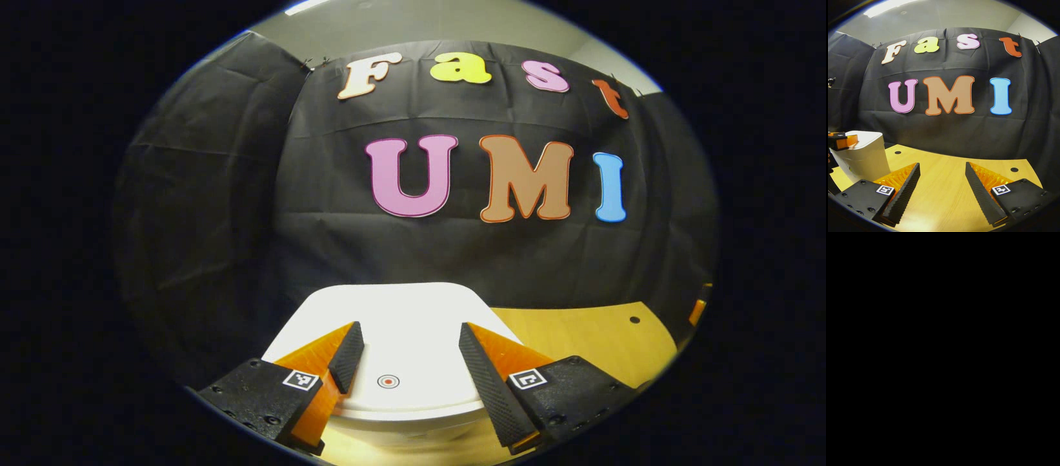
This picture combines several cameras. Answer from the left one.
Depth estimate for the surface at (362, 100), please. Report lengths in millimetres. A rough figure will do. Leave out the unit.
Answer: 613
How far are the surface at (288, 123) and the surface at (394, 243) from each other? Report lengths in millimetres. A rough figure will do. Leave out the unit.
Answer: 744
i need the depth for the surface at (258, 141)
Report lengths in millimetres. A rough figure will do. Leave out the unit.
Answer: 504
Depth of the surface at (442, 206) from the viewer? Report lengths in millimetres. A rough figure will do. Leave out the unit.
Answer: 649
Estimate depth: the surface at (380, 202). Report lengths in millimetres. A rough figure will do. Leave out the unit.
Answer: 688
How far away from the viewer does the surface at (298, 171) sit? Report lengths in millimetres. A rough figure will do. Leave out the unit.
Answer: 695
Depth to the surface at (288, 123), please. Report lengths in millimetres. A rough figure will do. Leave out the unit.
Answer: 639
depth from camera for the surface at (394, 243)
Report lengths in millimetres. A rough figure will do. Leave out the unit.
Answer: 709
